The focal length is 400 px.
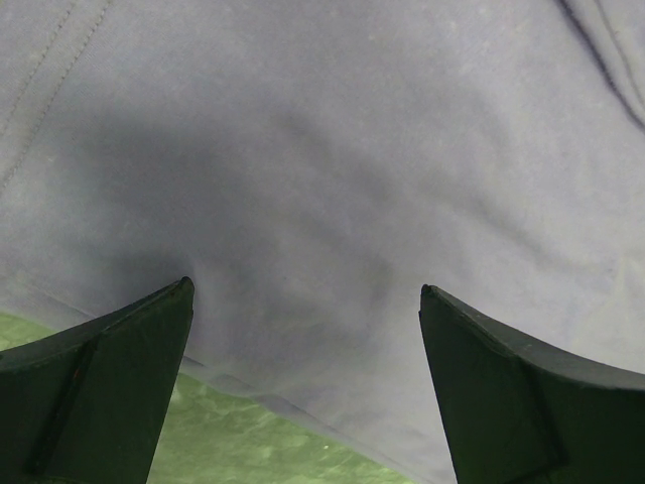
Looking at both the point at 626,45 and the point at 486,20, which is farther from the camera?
the point at 626,45

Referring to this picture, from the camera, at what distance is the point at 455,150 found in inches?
6.70

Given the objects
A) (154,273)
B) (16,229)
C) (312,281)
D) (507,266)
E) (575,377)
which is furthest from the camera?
(507,266)

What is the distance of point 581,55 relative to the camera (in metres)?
0.17

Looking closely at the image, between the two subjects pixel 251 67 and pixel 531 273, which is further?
pixel 531 273

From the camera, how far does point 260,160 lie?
14.4 cm

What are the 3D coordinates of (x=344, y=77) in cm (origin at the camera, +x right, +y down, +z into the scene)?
(0.8, -6.1, 14.2)

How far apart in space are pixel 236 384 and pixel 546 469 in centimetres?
14.0

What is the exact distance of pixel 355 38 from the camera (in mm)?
138

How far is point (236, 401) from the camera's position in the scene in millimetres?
186

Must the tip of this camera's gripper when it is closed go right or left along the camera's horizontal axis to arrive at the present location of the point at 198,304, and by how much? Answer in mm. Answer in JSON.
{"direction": "left", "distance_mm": 44}

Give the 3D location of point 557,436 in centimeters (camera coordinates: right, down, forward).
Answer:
(3.8, 3.1, 6.3)

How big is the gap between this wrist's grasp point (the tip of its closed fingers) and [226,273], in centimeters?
3.3

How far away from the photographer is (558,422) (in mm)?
62

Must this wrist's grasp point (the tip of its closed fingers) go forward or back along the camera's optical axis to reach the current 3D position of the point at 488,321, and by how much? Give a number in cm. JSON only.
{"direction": "back", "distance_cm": 4.4}

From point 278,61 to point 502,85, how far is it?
0.10 m

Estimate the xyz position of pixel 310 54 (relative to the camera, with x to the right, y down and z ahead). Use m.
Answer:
(-0.003, -0.065, 0.136)

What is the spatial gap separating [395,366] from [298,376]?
55 mm

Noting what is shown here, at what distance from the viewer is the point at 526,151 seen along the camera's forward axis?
0.604 ft

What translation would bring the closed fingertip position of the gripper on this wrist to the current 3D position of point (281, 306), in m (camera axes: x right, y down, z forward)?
(-0.011, 0.009, 0.023)

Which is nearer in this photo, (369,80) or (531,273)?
(369,80)

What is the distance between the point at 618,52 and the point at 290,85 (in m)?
0.15

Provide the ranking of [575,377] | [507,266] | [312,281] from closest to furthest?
1. [575,377]
2. [312,281]
3. [507,266]

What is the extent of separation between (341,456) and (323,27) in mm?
219

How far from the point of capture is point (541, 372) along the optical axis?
0.07m

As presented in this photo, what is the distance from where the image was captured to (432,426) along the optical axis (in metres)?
0.25

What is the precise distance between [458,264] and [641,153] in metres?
0.12
